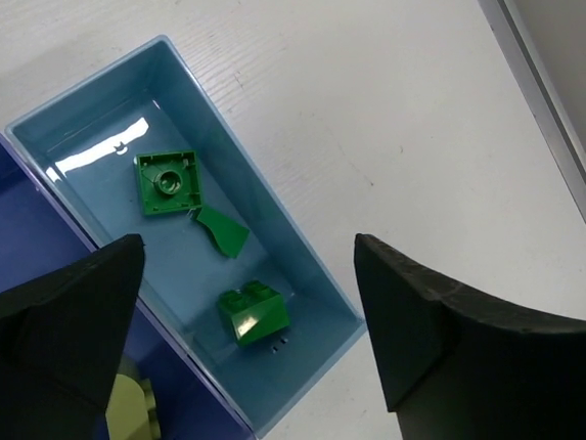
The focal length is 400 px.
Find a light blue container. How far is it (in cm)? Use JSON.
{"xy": [143, 104], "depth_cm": 22.9}
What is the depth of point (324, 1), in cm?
27.8
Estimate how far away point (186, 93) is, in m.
0.186
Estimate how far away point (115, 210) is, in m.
0.223
